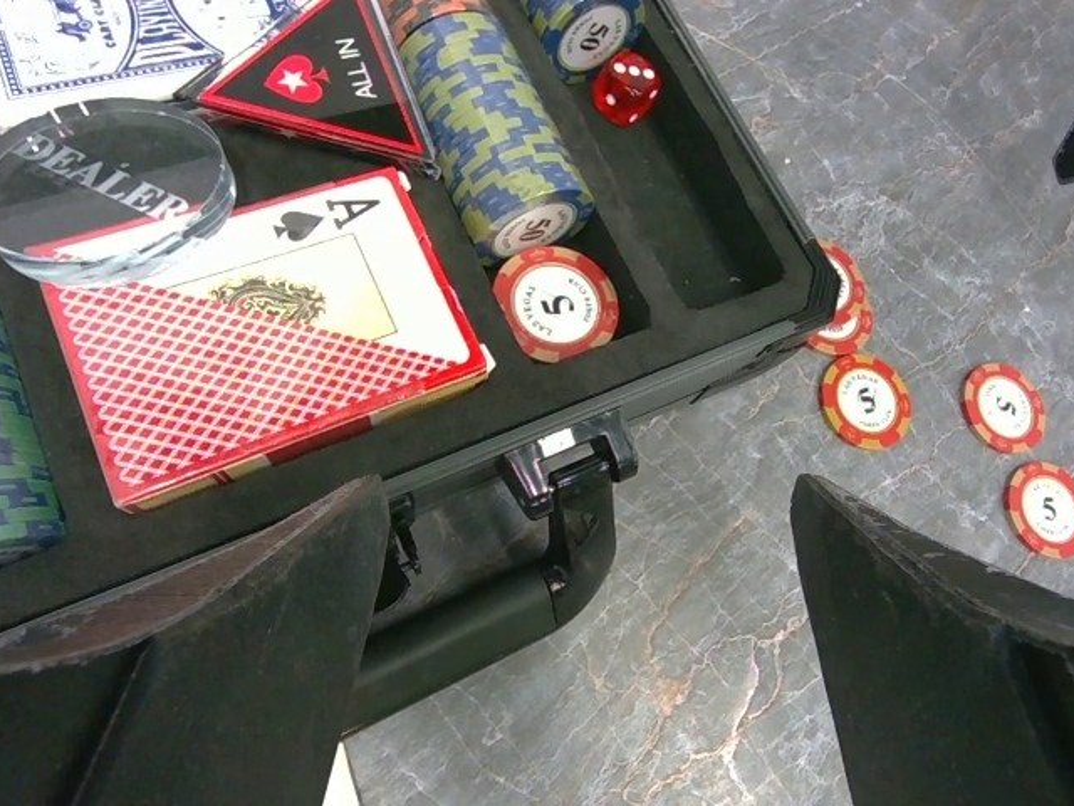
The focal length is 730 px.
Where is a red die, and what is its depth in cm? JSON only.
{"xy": [630, 79], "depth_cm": 25.2}
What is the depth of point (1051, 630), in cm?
7.3
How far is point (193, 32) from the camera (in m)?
0.204
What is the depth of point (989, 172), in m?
0.350
